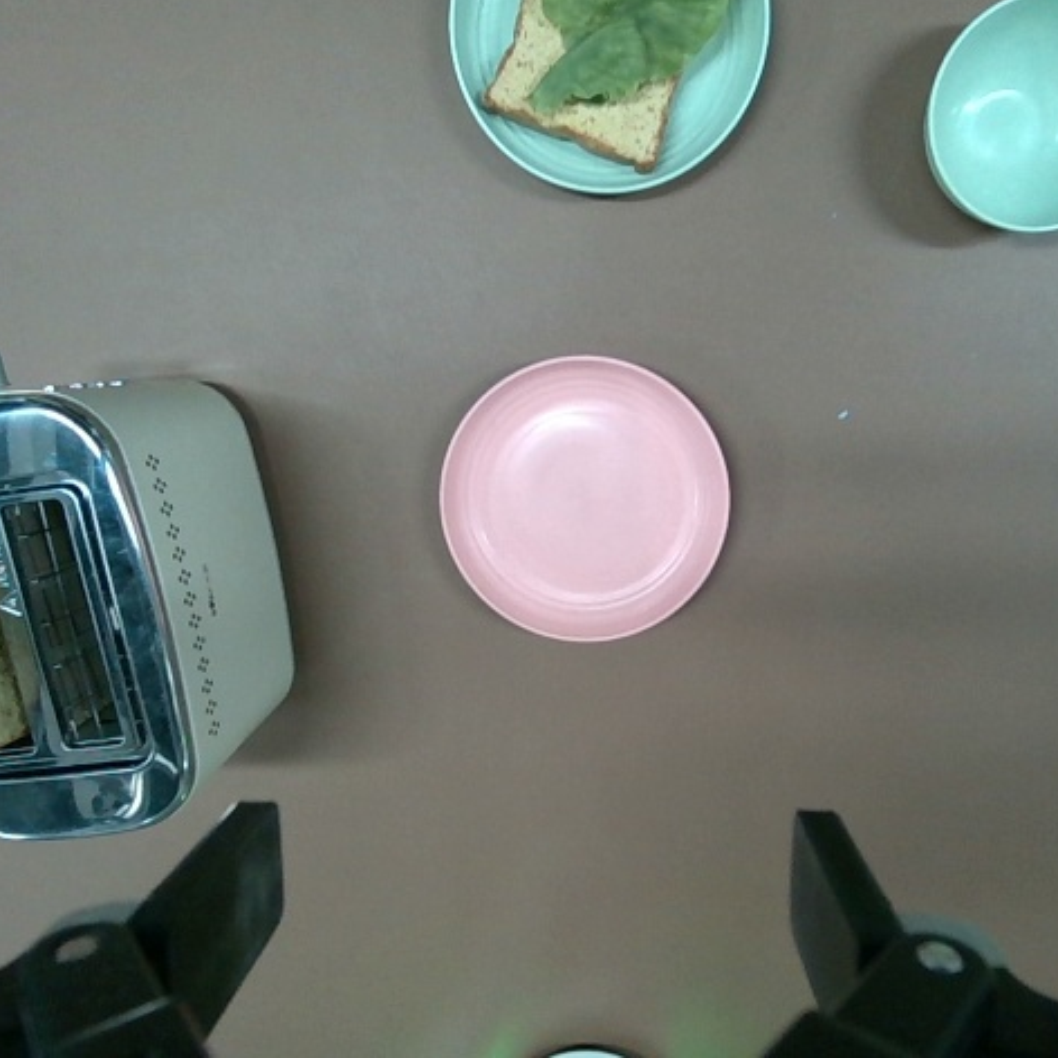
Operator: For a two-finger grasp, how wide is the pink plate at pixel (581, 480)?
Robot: 20.1 cm.
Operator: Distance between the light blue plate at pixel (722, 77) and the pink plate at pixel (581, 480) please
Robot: 27.7 cm.
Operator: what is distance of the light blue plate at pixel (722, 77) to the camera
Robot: 55.0 cm.
